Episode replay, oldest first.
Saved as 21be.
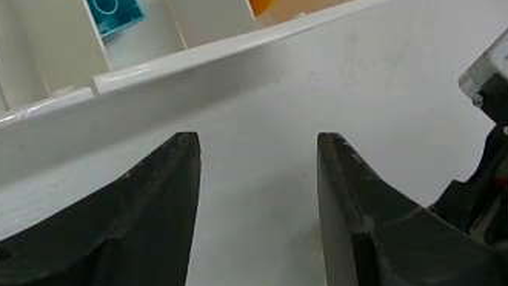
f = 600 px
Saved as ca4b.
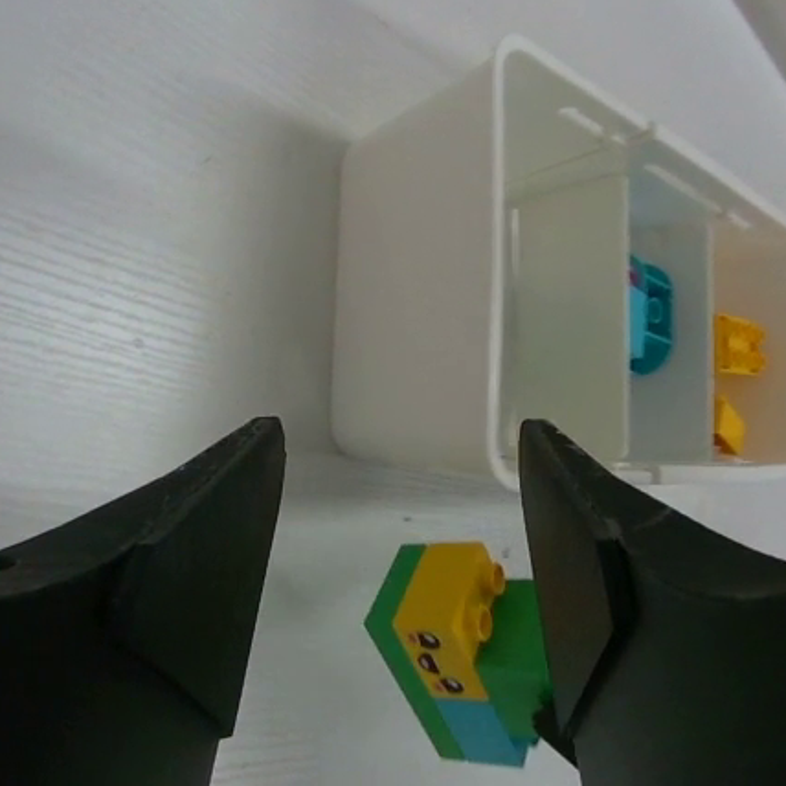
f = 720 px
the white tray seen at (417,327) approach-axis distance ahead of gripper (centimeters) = 7.8
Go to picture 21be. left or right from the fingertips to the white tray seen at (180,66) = left
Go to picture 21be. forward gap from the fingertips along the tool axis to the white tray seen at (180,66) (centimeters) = 7.2
